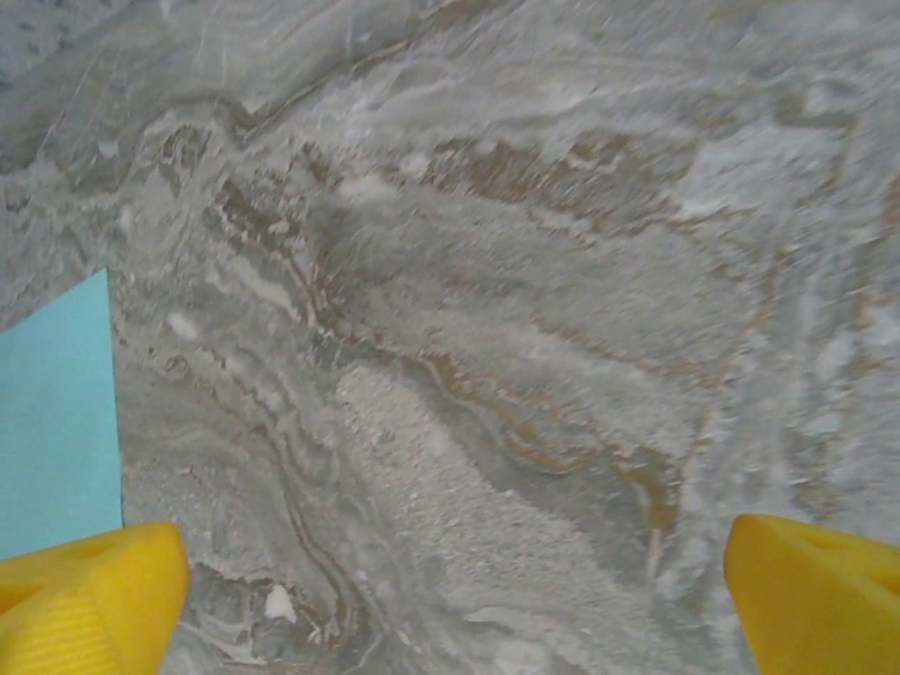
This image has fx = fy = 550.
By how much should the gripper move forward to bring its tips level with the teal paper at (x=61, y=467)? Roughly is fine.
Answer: Estimated 25 centimetres.
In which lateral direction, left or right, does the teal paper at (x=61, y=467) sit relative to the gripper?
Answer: Left, I think.
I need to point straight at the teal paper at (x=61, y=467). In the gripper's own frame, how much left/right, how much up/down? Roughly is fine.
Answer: The gripper should go 29 centimetres to the left and 18 centimetres down.
